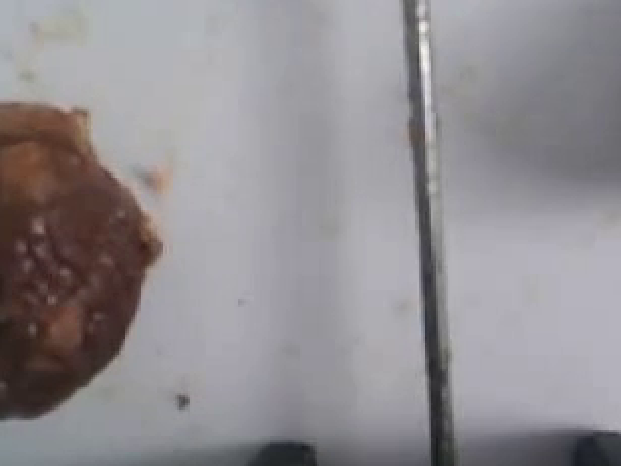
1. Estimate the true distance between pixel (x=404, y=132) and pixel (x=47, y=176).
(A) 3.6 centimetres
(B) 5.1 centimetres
(A) 3.6 centimetres
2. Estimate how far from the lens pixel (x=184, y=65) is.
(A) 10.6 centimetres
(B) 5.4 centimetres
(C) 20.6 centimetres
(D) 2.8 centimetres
(A) 10.6 centimetres
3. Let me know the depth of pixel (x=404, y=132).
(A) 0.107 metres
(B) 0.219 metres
(A) 0.107 metres
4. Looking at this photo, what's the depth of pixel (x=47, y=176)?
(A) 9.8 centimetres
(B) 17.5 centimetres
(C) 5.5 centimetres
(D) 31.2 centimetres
(A) 9.8 centimetres
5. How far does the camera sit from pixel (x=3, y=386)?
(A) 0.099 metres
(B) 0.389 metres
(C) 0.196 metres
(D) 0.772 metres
(A) 0.099 metres
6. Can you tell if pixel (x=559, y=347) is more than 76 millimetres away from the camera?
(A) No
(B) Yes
(B) Yes
